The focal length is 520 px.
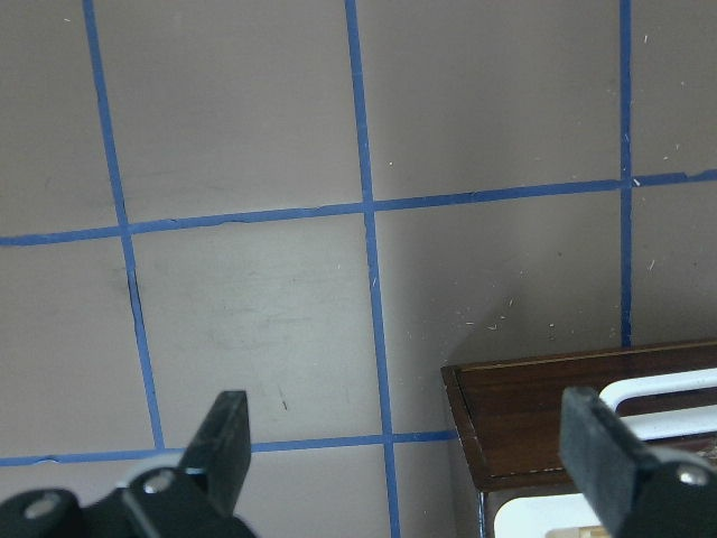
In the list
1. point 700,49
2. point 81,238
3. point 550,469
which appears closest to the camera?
point 550,469

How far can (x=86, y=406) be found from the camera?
0.541 metres

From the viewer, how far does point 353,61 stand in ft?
1.555

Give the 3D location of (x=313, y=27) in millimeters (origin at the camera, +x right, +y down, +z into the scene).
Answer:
(-49, -216, 471)

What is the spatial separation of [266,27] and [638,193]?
1.222ft

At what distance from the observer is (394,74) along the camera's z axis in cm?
47.5

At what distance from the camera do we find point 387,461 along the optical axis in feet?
1.765

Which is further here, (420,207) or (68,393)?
(68,393)

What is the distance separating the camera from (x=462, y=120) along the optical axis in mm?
479

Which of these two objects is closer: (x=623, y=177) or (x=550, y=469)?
(x=550, y=469)

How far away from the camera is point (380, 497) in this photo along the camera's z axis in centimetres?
54.5

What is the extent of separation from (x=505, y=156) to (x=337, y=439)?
1.066 ft

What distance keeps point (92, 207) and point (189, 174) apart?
103 mm

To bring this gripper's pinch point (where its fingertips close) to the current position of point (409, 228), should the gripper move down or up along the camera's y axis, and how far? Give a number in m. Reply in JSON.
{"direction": "up", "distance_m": 0.076}

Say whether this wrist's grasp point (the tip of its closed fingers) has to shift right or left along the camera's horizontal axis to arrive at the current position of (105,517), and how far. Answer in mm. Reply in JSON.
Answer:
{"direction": "left", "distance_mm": 60}

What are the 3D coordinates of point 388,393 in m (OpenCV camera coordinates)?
(0.021, 0.127, 0.526)

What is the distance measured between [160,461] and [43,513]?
49.7 centimetres

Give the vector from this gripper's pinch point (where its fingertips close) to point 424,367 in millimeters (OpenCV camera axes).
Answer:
(45, 60, 360)

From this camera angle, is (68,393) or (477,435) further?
(68,393)

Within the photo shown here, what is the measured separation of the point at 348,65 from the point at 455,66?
0.096 meters

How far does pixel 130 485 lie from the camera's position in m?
0.098

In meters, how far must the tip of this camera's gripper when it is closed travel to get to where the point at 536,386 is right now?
0.323

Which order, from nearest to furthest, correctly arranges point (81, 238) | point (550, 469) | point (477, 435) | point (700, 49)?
point (550, 469)
point (477, 435)
point (700, 49)
point (81, 238)

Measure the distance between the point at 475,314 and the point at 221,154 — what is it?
28.7 centimetres

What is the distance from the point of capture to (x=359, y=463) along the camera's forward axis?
0.540m

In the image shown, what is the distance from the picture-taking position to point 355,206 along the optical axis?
0.496 m

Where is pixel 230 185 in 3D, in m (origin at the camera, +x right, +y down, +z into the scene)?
(-0.130, -0.078, 0.497)
